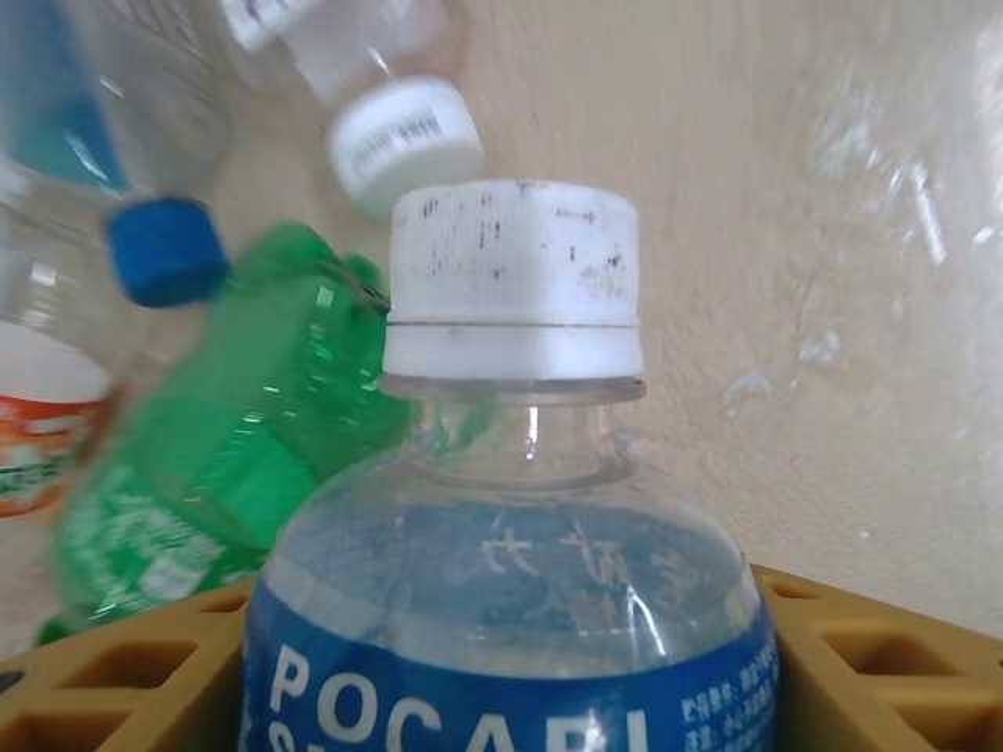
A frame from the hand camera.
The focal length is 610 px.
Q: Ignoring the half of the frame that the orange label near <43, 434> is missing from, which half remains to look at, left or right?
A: left
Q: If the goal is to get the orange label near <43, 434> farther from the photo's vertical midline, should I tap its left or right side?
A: right
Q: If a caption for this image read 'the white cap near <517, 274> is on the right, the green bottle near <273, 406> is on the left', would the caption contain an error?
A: no
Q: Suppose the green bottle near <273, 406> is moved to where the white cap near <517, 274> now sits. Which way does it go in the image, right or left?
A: right
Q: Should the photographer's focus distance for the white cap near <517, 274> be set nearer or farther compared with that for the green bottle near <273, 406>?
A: nearer
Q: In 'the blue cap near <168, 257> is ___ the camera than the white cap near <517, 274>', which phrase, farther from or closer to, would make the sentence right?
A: farther from
